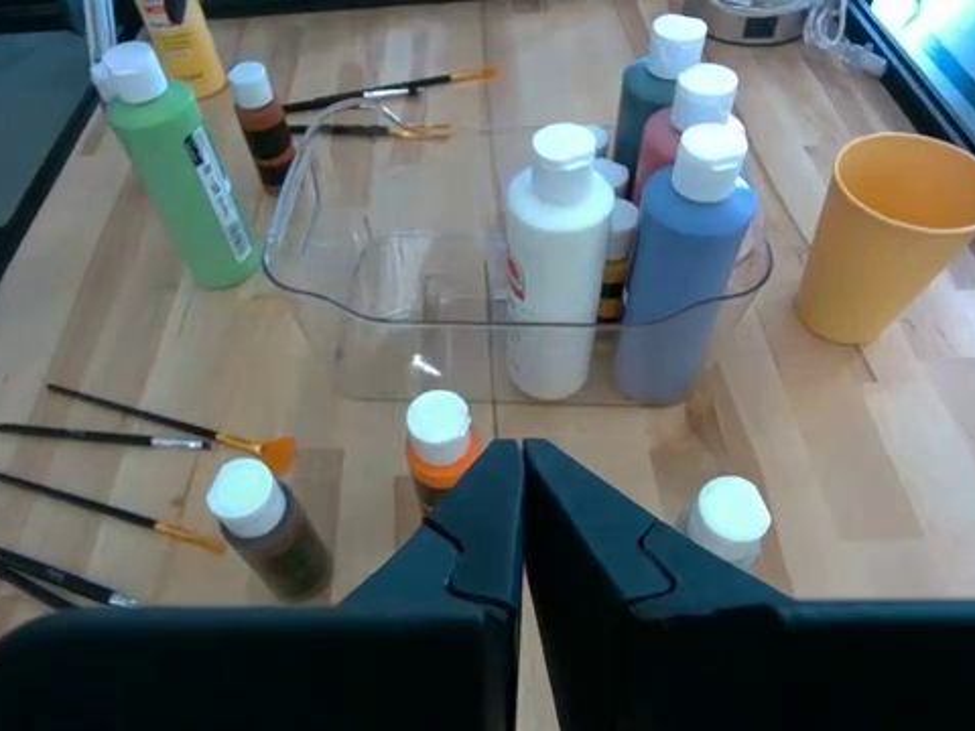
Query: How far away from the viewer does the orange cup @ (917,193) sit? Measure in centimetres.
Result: ~37.4 centimetres
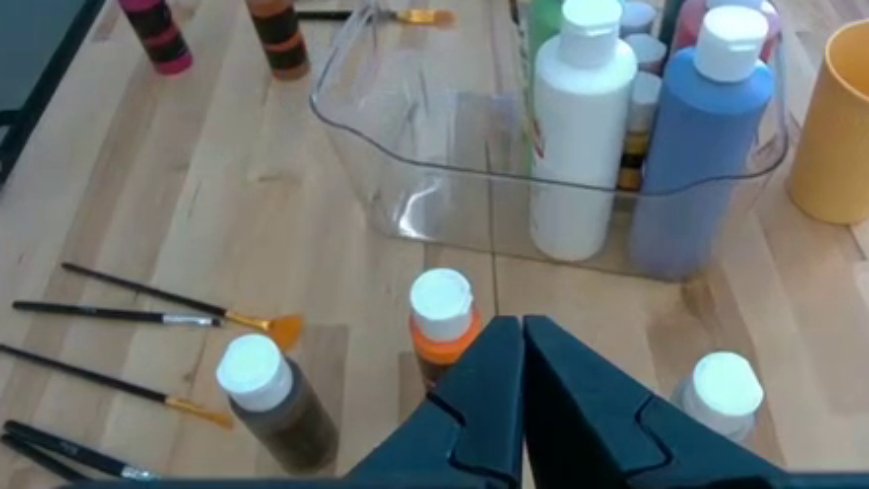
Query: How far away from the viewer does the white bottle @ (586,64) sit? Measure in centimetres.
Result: ~28.4 centimetres
